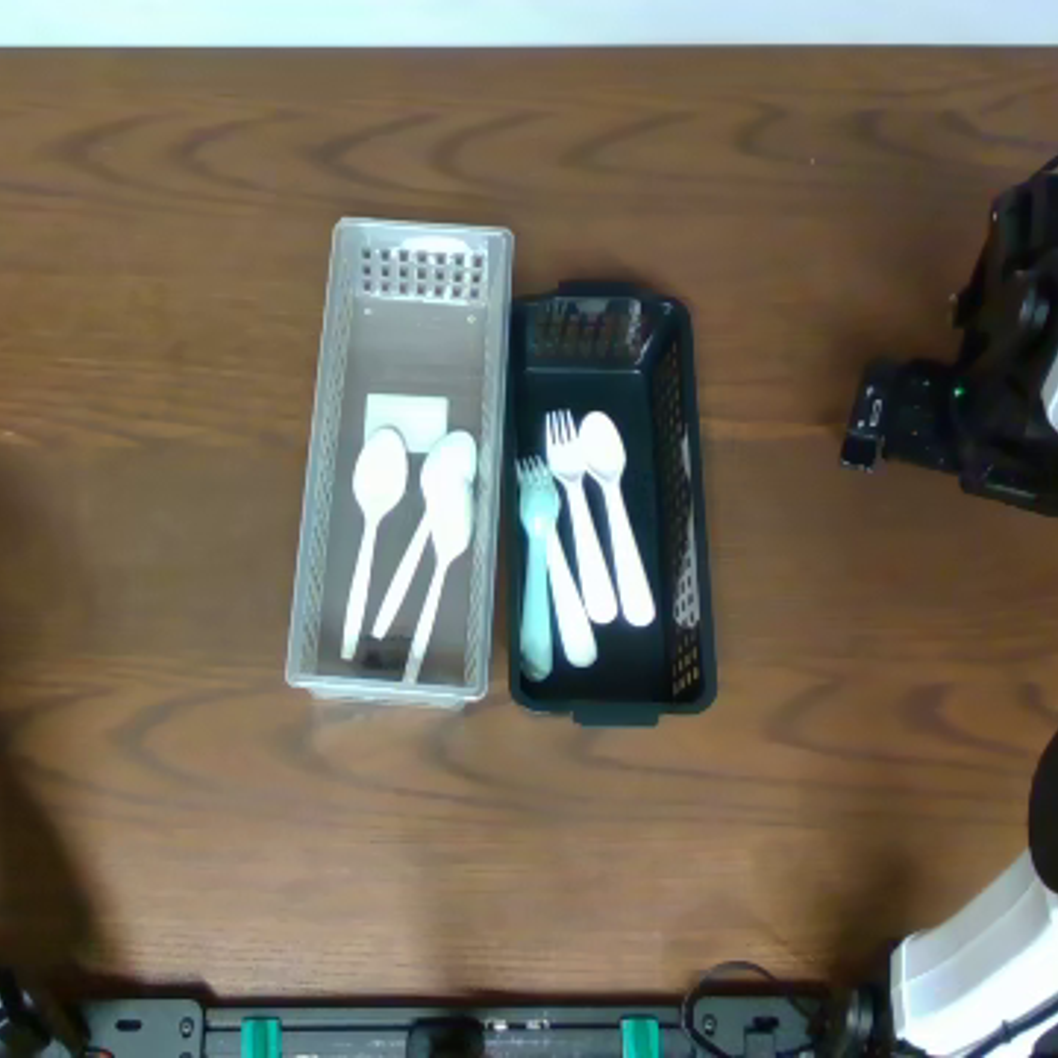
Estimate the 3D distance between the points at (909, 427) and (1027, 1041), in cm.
33.8
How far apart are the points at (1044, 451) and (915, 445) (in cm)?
7.2
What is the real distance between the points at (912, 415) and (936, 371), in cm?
3.1
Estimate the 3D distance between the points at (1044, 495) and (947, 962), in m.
0.282
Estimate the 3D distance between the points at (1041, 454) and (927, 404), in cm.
6.9
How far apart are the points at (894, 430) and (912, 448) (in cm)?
1.4
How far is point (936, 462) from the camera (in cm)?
77.9
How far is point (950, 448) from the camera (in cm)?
77.2
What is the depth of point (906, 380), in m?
0.793
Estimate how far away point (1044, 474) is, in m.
0.771
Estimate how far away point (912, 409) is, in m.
0.789
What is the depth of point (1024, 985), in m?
0.580
